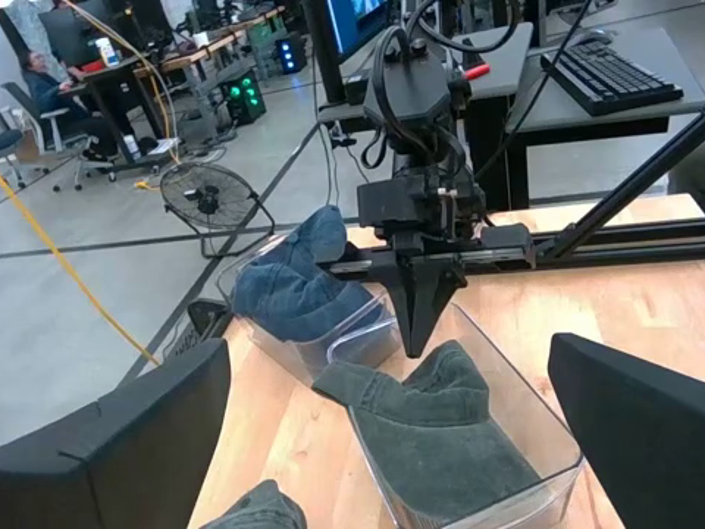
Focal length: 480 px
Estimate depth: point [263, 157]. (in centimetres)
About 410.8 centimetres
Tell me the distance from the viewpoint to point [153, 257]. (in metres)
About 3.051 metres
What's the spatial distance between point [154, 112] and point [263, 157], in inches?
About 52.6 inches
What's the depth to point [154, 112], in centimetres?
About 453.9 centimetres
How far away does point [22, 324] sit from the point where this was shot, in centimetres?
About 271.4 centimetres
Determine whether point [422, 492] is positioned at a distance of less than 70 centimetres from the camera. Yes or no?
Yes
